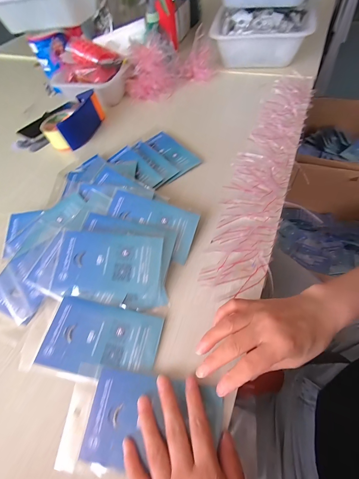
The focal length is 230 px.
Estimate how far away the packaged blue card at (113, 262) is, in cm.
30.8
